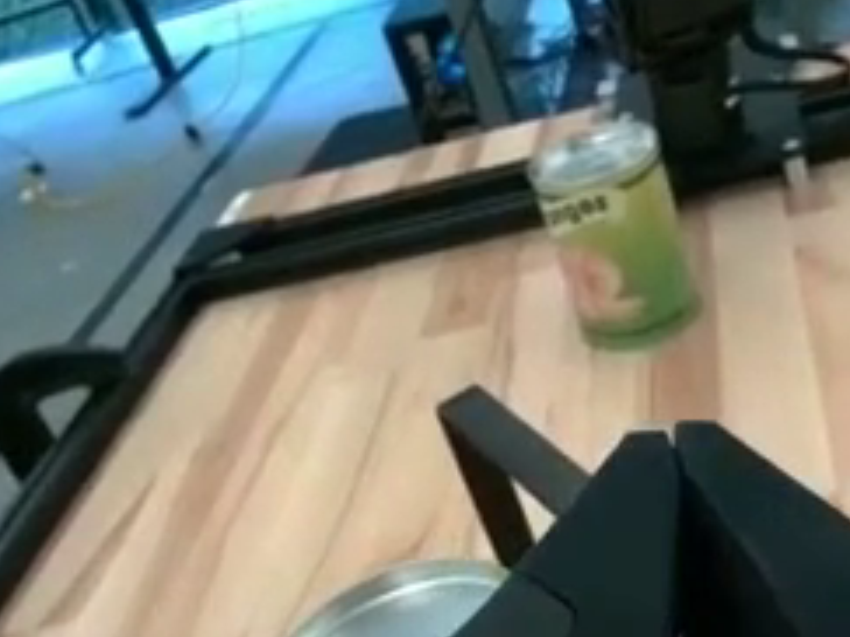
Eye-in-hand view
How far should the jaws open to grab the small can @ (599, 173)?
6.2 cm

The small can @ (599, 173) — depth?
55.4 cm

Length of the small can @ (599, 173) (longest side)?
11.3 cm

